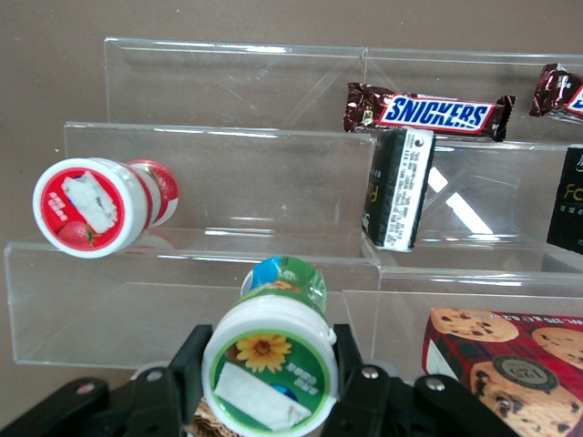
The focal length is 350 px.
more distant: the spot at [111, 85] or the spot at [54, 169] - the spot at [111, 85]
the spot at [93, 275] vs the red-lidded bottle @ [91, 205] closest - the red-lidded bottle @ [91, 205]
closest between the spot at [31, 54] and the spot at [15, 357] - the spot at [15, 357]
Distance (the spot at [54, 169], the red-lidded bottle @ [91, 205]) - 2.6cm
